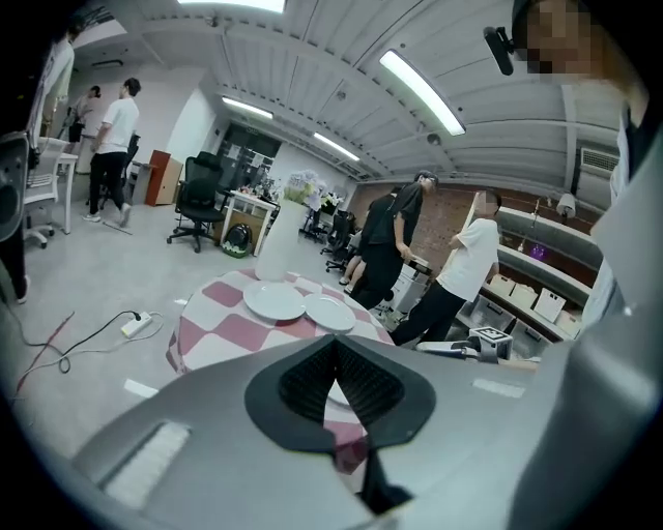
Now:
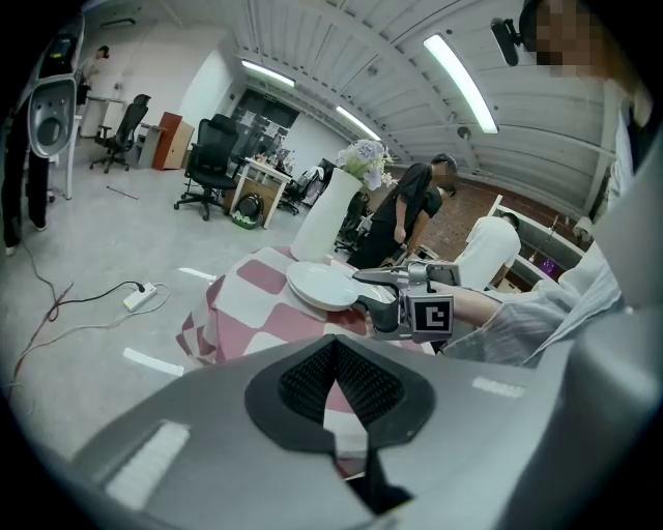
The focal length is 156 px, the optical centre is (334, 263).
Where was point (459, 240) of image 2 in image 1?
[447, 244]
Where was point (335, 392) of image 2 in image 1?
hidden
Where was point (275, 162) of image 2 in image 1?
[260, 191]
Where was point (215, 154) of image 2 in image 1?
[203, 189]
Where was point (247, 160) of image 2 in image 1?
[232, 193]
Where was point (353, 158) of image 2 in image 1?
[288, 188]
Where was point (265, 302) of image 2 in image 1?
[221, 313]
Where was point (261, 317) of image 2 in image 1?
[214, 324]
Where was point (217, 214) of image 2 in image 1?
[208, 246]
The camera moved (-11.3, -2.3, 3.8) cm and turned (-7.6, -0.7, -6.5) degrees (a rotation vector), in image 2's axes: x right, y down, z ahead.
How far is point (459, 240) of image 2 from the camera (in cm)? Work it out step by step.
Match in image 1: (447, 244)
Lens distortion: too large to triangulate
Depth by eye ~ 222.7 cm
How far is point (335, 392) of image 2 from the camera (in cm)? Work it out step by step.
Match in image 1: hidden, so can't triangulate
Depth by eye ~ 15.5 cm
